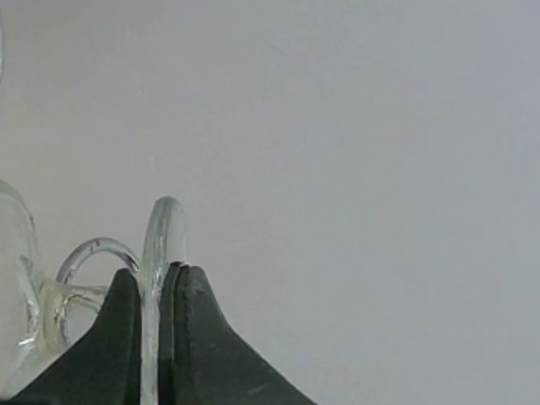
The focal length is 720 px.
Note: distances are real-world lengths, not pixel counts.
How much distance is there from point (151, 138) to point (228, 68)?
0.071 meters

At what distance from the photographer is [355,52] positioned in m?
0.388

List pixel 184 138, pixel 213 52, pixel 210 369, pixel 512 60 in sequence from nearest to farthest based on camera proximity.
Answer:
1. pixel 210 369
2. pixel 512 60
3. pixel 213 52
4. pixel 184 138

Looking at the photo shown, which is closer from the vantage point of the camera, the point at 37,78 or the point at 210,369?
the point at 210,369

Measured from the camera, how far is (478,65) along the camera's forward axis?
37.6 cm

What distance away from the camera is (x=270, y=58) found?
1.315 feet

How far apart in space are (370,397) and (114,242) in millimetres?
199

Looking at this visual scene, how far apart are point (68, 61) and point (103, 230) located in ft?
0.393

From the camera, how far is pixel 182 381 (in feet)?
0.278

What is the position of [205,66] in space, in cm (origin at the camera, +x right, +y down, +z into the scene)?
(-3.9, -7.9, 41.2)

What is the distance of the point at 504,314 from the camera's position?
435 millimetres

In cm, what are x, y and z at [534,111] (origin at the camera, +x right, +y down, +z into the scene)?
(13.0, -4.6, 38.0)

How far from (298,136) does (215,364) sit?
333mm

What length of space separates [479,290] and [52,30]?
11.73 inches

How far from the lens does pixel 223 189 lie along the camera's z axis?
1.462 ft

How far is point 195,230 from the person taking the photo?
46.5cm

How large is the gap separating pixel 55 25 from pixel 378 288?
0.256 metres

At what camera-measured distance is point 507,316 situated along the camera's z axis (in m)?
0.436

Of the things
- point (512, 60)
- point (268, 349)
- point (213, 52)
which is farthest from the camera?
point (268, 349)

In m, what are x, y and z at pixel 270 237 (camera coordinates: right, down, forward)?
(-0.002, 0.022, 0.453)

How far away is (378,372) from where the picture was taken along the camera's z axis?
47.8 cm

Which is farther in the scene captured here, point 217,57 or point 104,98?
point 104,98

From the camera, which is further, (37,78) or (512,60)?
(37,78)
